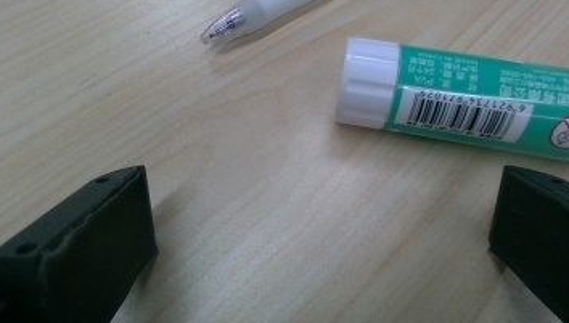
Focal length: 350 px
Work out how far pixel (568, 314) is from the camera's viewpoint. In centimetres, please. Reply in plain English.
It's about 6.5 centimeters away.
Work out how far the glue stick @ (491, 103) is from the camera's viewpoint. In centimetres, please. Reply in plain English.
It's about 8.8 centimeters away.
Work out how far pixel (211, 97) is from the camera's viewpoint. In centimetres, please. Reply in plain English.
It's about 11.7 centimeters away.
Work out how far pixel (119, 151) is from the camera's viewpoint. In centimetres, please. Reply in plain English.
It's about 10.8 centimeters away.
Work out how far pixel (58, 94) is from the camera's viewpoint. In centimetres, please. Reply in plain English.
It's about 11.7 centimeters away.
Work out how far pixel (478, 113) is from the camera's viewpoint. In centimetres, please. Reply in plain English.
It's about 9.0 centimeters away.
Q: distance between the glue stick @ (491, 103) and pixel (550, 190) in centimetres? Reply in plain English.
Around 2.9 centimeters, point to point.
